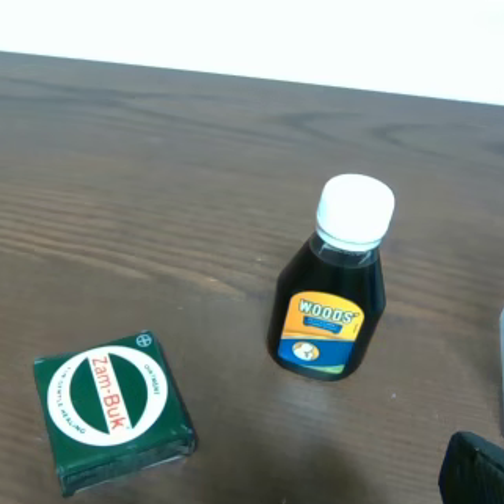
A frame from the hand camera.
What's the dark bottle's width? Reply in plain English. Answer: Just about 46 mm.
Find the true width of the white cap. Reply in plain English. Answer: Somewhere near 30 mm.
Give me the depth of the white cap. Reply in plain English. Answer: Roughly 215 mm from the viewpoint.
